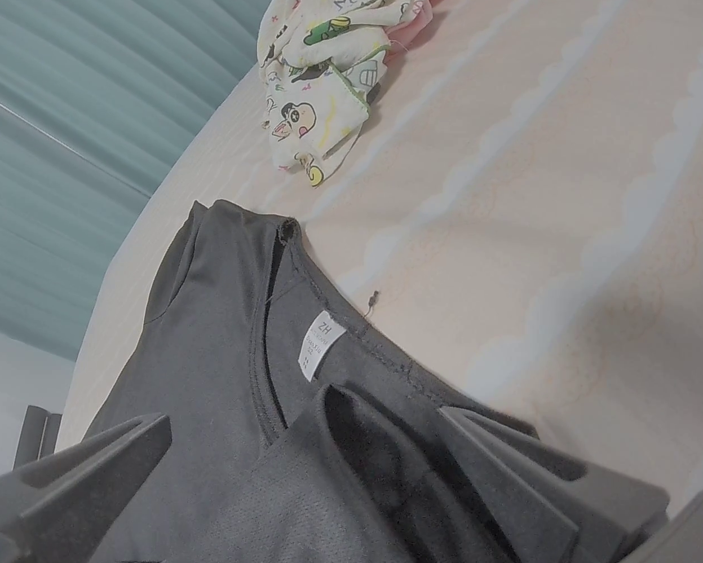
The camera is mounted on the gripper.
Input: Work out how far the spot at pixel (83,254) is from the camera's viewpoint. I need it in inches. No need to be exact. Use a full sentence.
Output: The camera is separated from the spot at pixel (83,254) by 53 in.
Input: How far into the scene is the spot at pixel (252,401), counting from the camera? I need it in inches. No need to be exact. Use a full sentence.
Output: From the lens, the spot at pixel (252,401) is about 6 in away.
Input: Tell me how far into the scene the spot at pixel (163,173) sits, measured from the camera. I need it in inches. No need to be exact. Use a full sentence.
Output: Seen from the camera, the spot at pixel (163,173) lies at a depth of 51 in.
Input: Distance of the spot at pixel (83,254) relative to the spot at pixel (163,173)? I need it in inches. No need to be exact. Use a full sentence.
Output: Taking depth into account, the spot at pixel (163,173) and the spot at pixel (83,254) are 31 in apart.
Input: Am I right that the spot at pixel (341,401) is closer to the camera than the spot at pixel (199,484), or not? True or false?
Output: true
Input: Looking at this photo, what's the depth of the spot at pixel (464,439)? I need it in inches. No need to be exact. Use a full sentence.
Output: The camera's distance to the spot at pixel (464,439) comes out to 3 in.
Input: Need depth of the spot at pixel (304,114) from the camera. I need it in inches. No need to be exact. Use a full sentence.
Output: The spot at pixel (304,114) lies at roughly 8 in from the camera.
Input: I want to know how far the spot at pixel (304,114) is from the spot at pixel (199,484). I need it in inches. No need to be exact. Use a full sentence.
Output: Between the spot at pixel (304,114) and the spot at pixel (199,484), the distance is 11 in.
